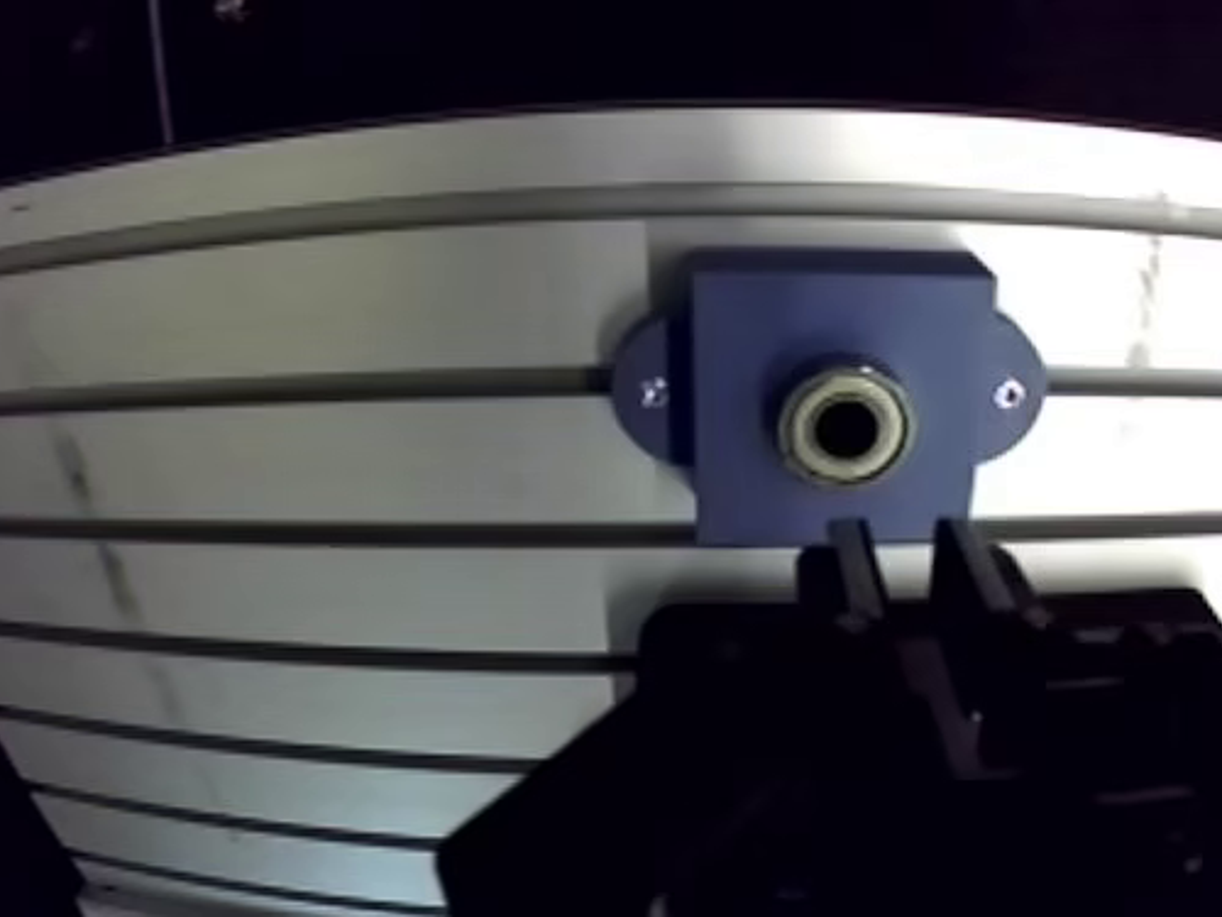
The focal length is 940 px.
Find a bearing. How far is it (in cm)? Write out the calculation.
Pixel: (797, 429)
Edges: (780, 425), (910, 425)
Apparent size = 910 - 780 = 130 px
True size: about 3.3 cm
Depth = focal length * true size / apparent size = 940 * 3.3 / 130 = 23.9 cm
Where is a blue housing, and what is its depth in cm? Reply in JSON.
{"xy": [758, 343], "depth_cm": 22.8}
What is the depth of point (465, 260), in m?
0.240
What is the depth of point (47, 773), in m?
0.338
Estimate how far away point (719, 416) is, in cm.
23.6
